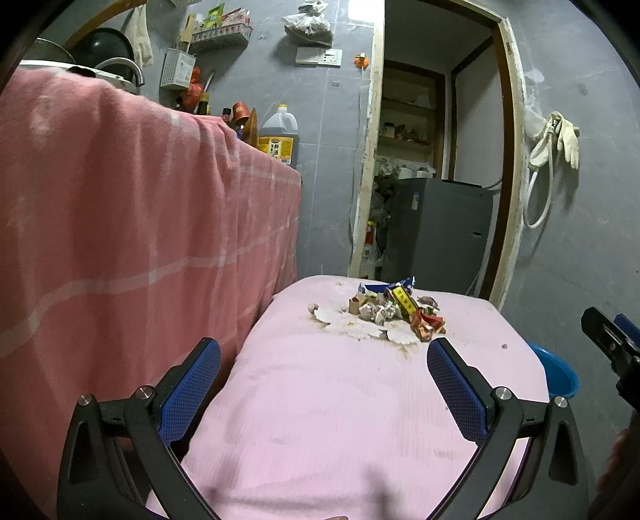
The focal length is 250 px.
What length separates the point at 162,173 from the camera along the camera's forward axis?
0.122 m

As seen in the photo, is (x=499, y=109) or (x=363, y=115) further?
(x=499, y=109)

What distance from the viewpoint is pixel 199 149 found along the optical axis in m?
0.155

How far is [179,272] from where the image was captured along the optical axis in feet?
0.578

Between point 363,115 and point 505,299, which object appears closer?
point 363,115

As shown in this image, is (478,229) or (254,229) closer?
(254,229)

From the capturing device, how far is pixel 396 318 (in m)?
0.391

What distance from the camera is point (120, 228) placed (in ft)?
0.323

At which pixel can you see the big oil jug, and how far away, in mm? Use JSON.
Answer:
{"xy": [279, 136], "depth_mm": 690}

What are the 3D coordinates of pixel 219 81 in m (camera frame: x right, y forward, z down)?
(-0.402, 0.689, -0.736)

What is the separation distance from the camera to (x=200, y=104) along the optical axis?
571 millimetres

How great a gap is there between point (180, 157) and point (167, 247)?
6.4 centimetres

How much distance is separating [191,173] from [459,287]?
146.8 centimetres

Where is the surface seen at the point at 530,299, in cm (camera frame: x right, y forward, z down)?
(93.3, 79.4, 13.5)

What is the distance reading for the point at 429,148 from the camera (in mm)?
1868

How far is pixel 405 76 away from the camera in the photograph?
165.0 cm

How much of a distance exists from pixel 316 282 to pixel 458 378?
0.429 m

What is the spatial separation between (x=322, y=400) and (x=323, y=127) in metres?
0.818
